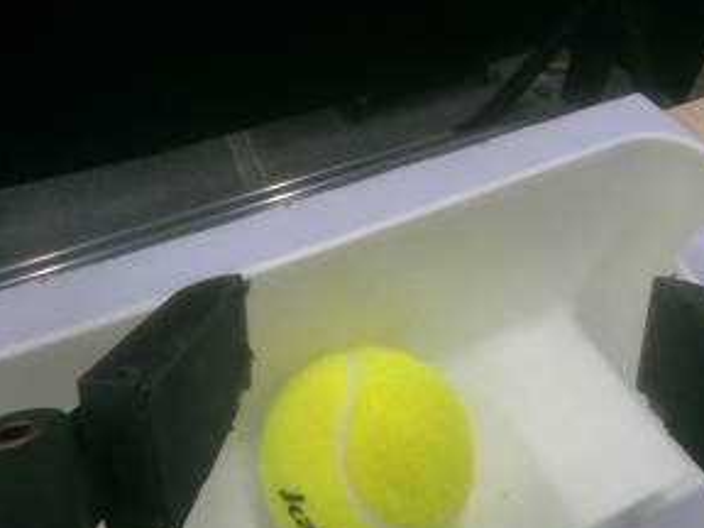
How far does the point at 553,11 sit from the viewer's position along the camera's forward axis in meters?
1.177

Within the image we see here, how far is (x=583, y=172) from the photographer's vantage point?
171mm

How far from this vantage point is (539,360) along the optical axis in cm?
22.4

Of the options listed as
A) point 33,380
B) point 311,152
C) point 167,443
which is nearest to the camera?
point 167,443

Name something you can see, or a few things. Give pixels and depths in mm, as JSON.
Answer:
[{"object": "bin", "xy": [561, 221], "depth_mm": 183}, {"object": "ball", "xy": [367, 453], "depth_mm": 145}]

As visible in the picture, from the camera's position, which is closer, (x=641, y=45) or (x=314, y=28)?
(x=314, y=28)

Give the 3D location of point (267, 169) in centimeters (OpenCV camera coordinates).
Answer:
(-21.2, -24.1, 138.4)

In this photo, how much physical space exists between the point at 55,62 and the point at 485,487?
997 millimetres

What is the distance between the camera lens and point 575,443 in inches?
7.93

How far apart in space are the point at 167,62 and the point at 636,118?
87.4 centimetres

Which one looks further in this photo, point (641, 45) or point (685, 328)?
point (641, 45)

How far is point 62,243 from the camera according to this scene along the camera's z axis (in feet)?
4.159

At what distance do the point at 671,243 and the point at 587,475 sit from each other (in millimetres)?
93

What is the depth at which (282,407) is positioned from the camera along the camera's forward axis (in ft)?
0.538

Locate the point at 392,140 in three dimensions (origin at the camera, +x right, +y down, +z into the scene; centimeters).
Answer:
(11.1, -33.2, 143.1)

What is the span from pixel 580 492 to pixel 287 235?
0.580ft

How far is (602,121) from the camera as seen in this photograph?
32.6 cm

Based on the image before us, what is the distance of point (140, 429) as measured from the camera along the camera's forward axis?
0.217ft
